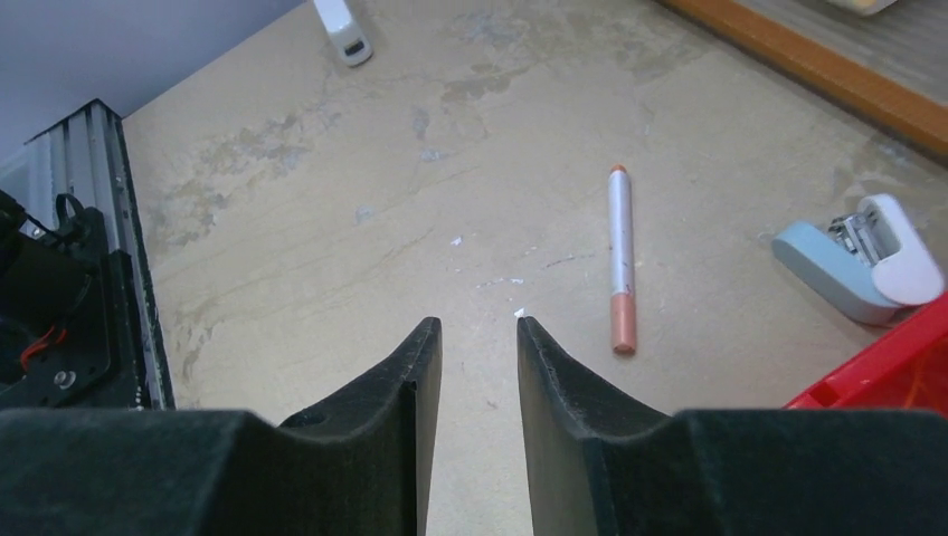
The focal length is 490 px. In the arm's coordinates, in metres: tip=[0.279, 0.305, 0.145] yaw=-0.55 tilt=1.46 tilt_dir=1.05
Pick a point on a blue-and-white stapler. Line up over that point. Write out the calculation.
Blue-and-white stapler: at (855, 262)
Going straight down, the gripper lands at: (549, 430)
Error right in the picture ≈ 0.158 m
Error up in the picture ≈ 0.060 m
Picture right, in the arm's axes = (cos(yaw), sin(yaw)) = (cos(-0.55), sin(-0.55)) = (0.853, -0.523)
Picture up, in the arm's axes = (-sin(yaw), cos(yaw)) = (0.523, 0.853)
Move = error right × picture right + error up × picture up = 0.158 × (0.853, -0.523) + 0.060 × (0.523, 0.853) = (0.166, -0.031) m
Goal = tip + move = (0.279, 0.305) + (0.166, -0.031) = (0.445, 0.274) m
Distance to move = √(0.166² + (-0.031)²) = 0.169 m
Lined up already (within 0.02 m)? 0.169 ≥ 0.02, so no
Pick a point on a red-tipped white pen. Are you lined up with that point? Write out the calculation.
Red-tipped white pen: at (621, 257)
Going straight down, the gripper lands at: (549, 430)
Error right in the picture ≈ 0.051 m
Error up in the picture ≈ 0.092 m
Picture right, in the arm's axes = (cos(yaw), sin(yaw)) = (cos(-0.55), sin(-0.55)) = (0.853, -0.523)
Picture up, in the arm's axes = (-sin(yaw), cos(yaw)) = (0.523, 0.853)
Move = error right × picture right + error up × picture up = 0.051 × (0.853, -0.523) + 0.092 × (0.523, 0.853) = (0.092, 0.052) m
Goal = tip + move = (0.279, 0.305) + (0.092, 0.052) = (0.371, 0.357) m
Distance to move = √(0.092² + 0.052²) = 0.106 m
Lined up (within 0.02 m)? 0.106 ≥ 0.02, so no
